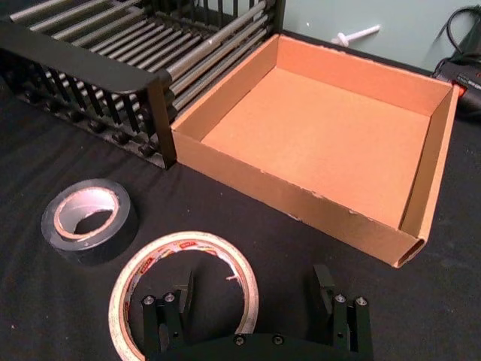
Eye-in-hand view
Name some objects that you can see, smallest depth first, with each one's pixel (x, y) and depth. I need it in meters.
1. white tape roll: [124, 287], 0.189 m
2. black metal rack: [120, 72], 0.202 m
3. black tape roll: [60, 219], 0.206 m
4. cardboard box: [353, 149], 0.282 m
5. white plastic screw: [341, 39], 0.413 m

